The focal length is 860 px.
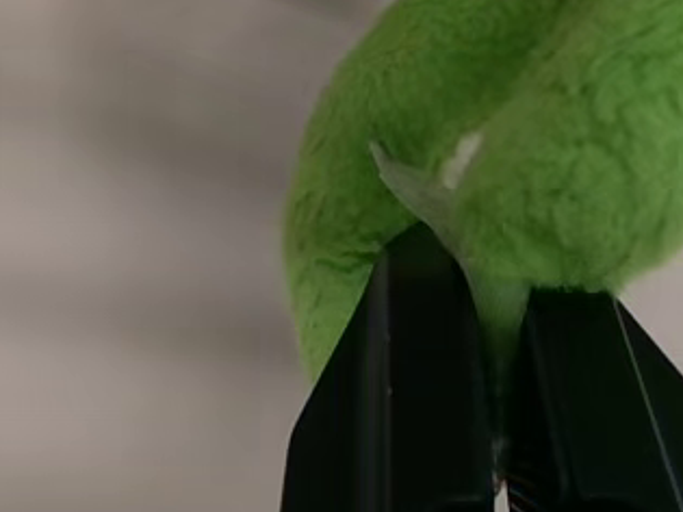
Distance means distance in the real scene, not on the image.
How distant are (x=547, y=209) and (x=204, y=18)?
0.413 feet

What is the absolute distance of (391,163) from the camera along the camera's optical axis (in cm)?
9.5

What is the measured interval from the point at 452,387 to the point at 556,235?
0.049 feet

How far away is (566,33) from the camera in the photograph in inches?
2.92

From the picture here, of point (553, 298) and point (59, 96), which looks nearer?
point (553, 298)

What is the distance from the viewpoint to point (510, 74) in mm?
87

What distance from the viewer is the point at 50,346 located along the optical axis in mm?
167

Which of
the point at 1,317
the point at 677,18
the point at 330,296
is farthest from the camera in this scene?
the point at 1,317

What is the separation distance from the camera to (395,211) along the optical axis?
9.9 cm

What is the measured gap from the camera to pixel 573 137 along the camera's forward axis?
0.07 metres

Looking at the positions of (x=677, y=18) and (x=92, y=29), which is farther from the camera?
(x=92, y=29)

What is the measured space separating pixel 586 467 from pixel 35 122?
132 millimetres

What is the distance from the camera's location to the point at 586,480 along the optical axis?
6.2 centimetres

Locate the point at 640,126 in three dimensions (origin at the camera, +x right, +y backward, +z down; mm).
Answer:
(23, -65, -10)

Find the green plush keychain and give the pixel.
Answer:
(575, 133)

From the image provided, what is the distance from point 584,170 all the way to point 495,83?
0.03 metres

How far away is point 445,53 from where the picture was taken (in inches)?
3.53

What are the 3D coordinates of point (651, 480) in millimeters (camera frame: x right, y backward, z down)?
(22, -63, 16)
